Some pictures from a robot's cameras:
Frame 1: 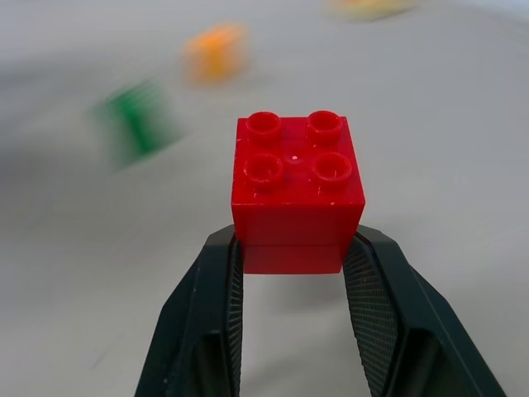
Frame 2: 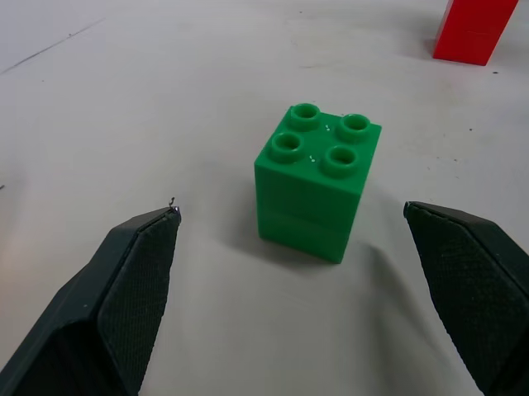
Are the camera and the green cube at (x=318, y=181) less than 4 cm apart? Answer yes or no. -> no
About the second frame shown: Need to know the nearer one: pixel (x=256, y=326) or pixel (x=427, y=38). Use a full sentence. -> Looking at pixel (x=256, y=326) and pixel (x=427, y=38), the camera sits closer to pixel (x=256, y=326).
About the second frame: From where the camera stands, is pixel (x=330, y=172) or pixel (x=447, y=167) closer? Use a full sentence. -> Of pixel (x=447, y=167) and pixel (x=330, y=172), the one nearer the lens is pixel (x=330, y=172).
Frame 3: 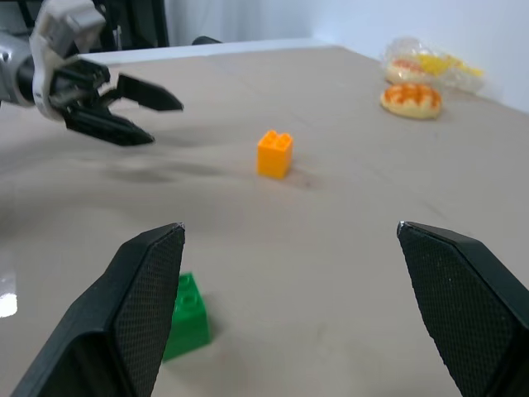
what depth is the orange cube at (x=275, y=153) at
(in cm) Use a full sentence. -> The estimated depth of the orange cube at (x=275, y=153) from the camera is 33.3 cm.
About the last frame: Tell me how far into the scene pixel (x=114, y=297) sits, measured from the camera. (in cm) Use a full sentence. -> Pixel (x=114, y=297) is at a depth of 6.1 cm.
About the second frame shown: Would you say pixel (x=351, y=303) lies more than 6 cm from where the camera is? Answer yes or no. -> yes
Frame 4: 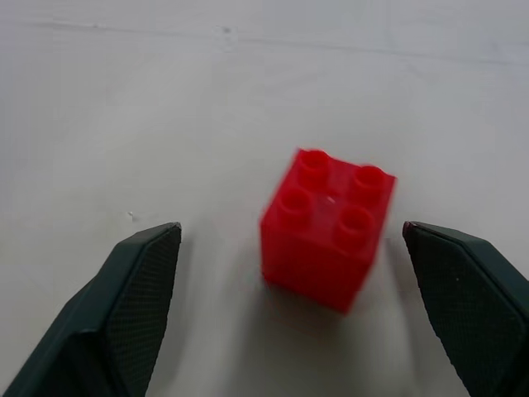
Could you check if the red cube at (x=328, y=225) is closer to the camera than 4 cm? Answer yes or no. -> no
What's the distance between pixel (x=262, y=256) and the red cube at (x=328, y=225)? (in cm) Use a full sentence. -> The segment joining pixel (x=262, y=256) and the red cube at (x=328, y=225) has a length of 2.3 cm.
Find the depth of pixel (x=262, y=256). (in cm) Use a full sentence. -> Measured from the camera, pixel (x=262, y=256) is 9.7 cm away.
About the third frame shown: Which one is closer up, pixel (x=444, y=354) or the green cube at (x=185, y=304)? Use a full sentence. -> Of pixel (x=444, y=354) and the green cube at (x=185, y=304), the camera is closer to pixel (x=444, y=354).
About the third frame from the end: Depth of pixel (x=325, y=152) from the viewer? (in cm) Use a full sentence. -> Pixel (x=325, y=152) appears at a camera distance of 9.1 cm.
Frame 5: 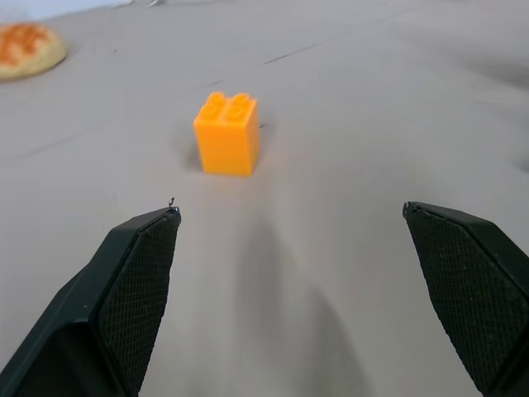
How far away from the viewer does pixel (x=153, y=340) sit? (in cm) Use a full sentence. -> Relative to the camera, pixel (x=153, y=340) sits at a depth of 7.5 cm.
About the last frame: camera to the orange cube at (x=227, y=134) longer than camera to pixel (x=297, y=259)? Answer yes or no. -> yes
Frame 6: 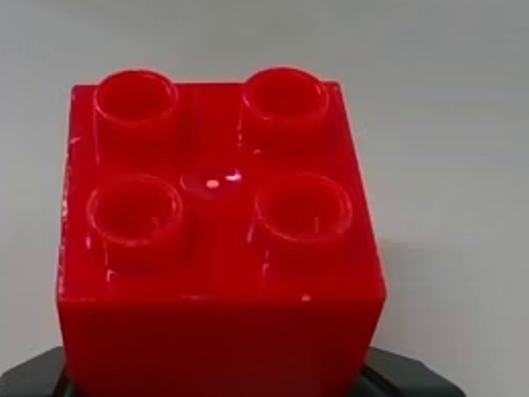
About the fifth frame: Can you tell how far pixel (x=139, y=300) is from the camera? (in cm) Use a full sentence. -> The distance from the camera to pixel (x=139, y=300) is 6.9 cm.
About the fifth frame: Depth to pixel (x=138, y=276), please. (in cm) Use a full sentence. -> Pixel (x=138, y=276) is at a depth of 6.9 cm.
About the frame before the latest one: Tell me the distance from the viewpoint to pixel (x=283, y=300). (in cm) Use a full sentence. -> Pixel (x=283, y=300) is at a depth of 14.5 cm.
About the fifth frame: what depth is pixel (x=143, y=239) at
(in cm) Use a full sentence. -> The estimated depth of pixel (x=143, y=239) from the camera is 7.3 cm.
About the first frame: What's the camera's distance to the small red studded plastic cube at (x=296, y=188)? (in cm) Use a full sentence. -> Seen from the camera, the small red studded plastic cube at (x=296, y=188) lies at a depth of 7.7 cm.
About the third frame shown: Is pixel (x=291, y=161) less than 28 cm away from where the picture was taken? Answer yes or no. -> no
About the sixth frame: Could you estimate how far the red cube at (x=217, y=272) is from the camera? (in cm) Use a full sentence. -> The red cube at (x=217, y=272) lies at roughly 7.4 cm from the camera.
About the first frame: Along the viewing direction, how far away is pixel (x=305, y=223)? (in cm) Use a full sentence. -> Seen from the camera, pixel (x=305, y=223) lies at a depth of 8.0 cm.
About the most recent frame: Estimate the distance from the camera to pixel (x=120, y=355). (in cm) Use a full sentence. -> The picture puts pixel (x=120, y=355) at a depth of 7.6 cm.
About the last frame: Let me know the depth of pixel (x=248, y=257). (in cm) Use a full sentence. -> The range from the camera to pixel (x=248, y=257) is 7.5 cm.
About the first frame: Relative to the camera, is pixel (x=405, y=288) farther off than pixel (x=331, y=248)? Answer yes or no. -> no
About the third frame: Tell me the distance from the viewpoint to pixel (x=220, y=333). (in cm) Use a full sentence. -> In camera coordinates, pixel (x=220, y=333) has a depth of 20.5 cm.
